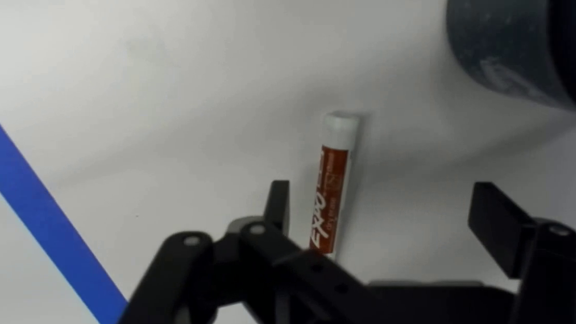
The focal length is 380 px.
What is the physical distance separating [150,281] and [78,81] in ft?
0.495

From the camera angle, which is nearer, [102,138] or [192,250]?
[192,250]

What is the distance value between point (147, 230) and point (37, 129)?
0.264ft

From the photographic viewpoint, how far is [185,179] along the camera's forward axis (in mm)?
224

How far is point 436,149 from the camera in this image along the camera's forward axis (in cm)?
22.3

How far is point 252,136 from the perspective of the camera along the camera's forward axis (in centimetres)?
21.7

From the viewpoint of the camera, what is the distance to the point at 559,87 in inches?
4.88

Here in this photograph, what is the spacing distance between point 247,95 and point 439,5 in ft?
0.376

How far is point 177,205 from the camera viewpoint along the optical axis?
22.9 centimetres

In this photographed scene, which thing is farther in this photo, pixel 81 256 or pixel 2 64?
pixel 81 256

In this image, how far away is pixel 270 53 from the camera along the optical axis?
204 millimetres

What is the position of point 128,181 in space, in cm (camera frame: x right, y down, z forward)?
(-9.1, 1.1, 22.3)

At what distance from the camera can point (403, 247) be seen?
24.3cm

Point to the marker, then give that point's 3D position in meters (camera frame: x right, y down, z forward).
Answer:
(331, 189), at (0.024, 0.015, 0.209)

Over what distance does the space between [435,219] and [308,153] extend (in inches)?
3.66

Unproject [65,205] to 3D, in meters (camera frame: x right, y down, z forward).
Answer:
(-0.128, 0.025, 0.226)

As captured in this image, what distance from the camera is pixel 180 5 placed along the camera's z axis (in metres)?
0.195

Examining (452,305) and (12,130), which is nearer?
(452,305)
